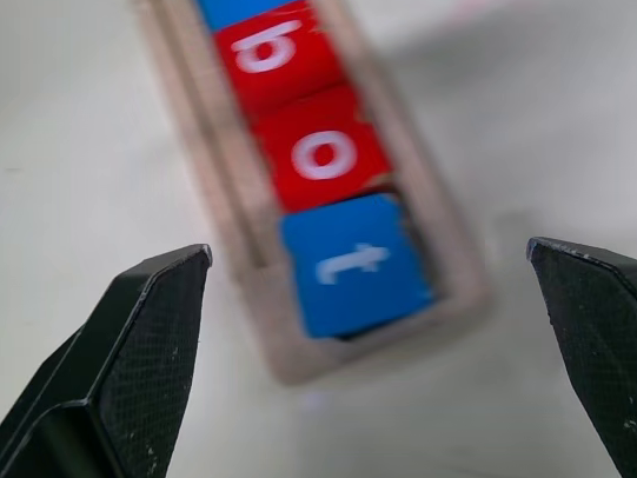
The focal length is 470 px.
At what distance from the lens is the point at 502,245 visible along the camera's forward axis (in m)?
0.13

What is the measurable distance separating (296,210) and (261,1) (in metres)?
0.07

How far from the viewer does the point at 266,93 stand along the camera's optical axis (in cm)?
14.0

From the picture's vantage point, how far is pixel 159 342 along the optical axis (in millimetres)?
75

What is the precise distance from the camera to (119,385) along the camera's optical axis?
0.207 ft

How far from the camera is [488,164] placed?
0.14m

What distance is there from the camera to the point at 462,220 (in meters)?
0.14

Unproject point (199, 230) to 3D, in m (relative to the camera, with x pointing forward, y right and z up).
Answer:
(0.141, -0.036, 0.003)

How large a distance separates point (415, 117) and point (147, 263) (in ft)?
0.31

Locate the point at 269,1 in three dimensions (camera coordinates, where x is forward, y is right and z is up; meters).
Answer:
(0.146, -0.016, 0.076)

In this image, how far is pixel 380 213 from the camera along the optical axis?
12.2 centimetres

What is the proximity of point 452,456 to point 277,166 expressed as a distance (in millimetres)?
90

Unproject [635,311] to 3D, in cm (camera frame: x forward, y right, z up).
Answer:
(6.8, 4.8, -1.1)

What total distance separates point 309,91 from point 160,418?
3.93 inches

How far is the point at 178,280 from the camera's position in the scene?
0.09 m

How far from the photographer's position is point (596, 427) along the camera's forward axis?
0.08 metres

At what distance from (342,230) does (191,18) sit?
94 mm
